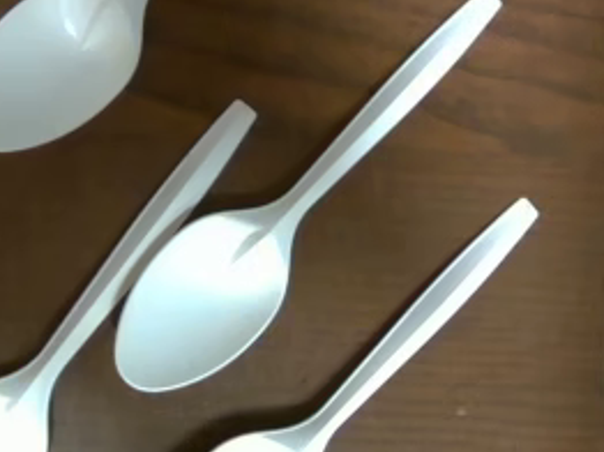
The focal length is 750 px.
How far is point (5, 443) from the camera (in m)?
0.205
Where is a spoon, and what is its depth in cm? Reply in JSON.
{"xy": [208, 294], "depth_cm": 21.2}
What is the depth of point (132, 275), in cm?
21.8
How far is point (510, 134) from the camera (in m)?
0.237
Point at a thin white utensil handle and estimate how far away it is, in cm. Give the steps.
Location: (439, 303)
Edges: (315, 426), (533, 207)
Apparent size = √((533 - 315)² + (426 - 207)²) = 309 px
True size ≈ 9.9 cm
Distance = focal length × true size / apparent size = 750 × 9.9 / 309 = 24.0 cm
